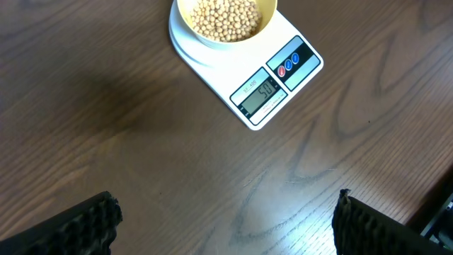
Which gripper-frame move puts the fingers right at the blue button at column 294, row 57, in m?
Answer:
right: 0.097, up: 0.016, forward: 0.277
Tell me how much farther the gripper must advance to line up with the display at column 265, row 91. Give it in m.
Answer:
0.246
Must the jaws be moved left so they line up with the scale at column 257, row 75?
Answer:
no
For the TCP to reach the bowl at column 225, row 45, what translation is needed in the TCP frame, in m?
Answer:
left: 0.003, up: 0.039, forward: 0.221
